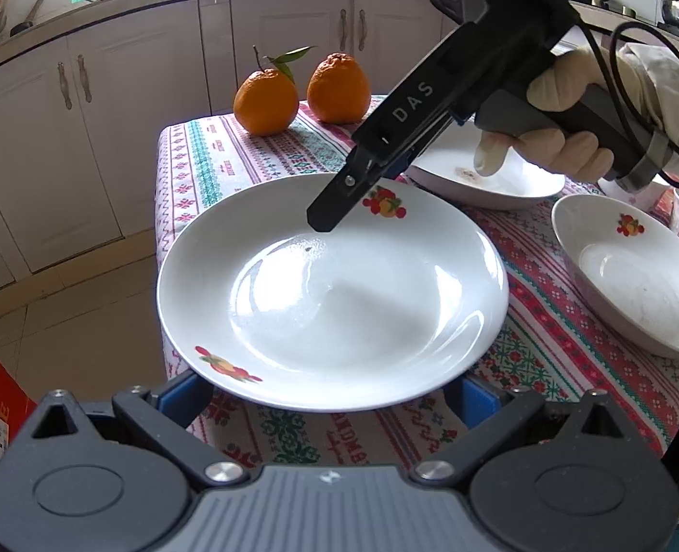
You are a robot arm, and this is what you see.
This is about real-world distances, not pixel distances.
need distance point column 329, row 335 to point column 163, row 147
0.365 meters
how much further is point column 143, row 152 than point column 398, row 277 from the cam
0.690 meters
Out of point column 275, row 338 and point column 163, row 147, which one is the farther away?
point column 163, row 147
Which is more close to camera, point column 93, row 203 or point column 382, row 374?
point column 382, row 374
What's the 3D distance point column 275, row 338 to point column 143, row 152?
0.982 meters
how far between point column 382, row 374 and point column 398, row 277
0.065 meters
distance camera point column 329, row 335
0.170 meters
